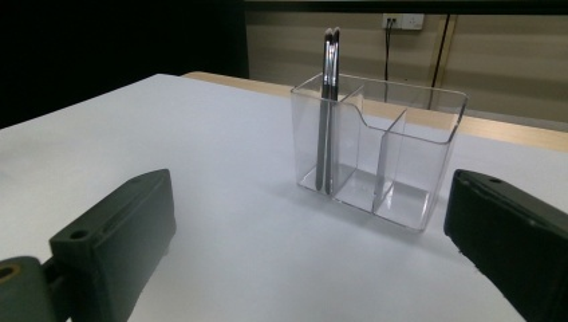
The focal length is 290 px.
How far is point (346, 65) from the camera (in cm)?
150.7
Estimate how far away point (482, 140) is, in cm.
34.4
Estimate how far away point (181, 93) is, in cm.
55.2
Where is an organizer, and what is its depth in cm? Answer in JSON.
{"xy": [395, 120], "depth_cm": 23.5}
